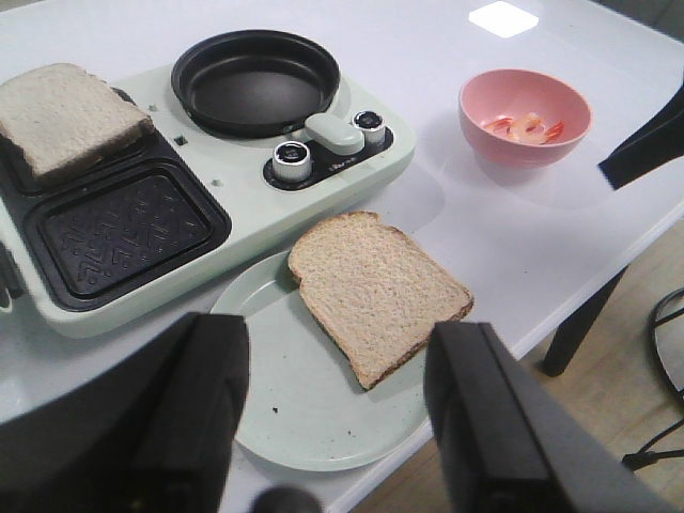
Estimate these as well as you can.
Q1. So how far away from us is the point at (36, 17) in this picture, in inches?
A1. 28.6 in

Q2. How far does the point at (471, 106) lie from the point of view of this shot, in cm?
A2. 57.0 cm

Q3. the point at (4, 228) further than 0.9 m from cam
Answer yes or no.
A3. No

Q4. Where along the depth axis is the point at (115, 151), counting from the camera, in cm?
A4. 47.1 cm

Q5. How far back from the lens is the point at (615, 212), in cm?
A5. 52.9 cm

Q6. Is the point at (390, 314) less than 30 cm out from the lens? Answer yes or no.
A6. No

